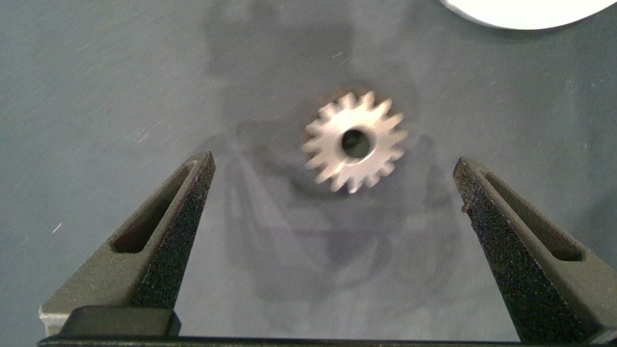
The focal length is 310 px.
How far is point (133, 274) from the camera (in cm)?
7.0
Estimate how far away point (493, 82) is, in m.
0.151
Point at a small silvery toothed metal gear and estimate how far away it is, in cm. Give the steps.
Location: (352, 147)
Edges: (319, 167), (389, 115)
Apparent size = √((389 - 319)² + (167 - 115)²) = 87 px
Real size ≈ 3.7 cm
Distance = focal length · real size / apparent size = 310 · 3.7 / 87 = 13.2 cm
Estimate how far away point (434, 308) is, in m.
0.215
